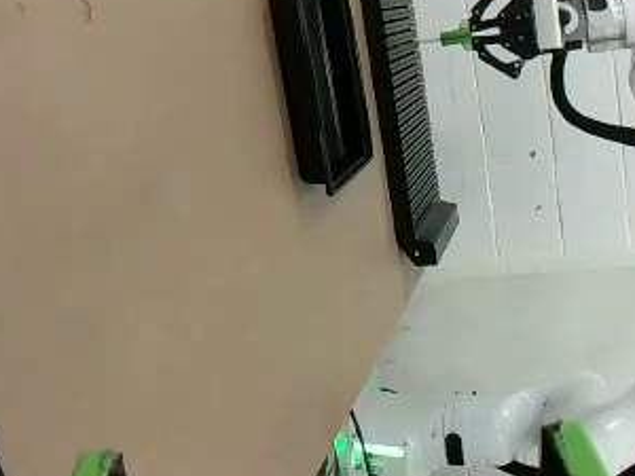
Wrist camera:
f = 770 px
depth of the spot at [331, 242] 0.718 m.
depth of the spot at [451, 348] 2.220 m.
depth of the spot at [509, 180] 2.081 m.
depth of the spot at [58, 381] 0.348 m.
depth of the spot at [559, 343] 2.100 m.
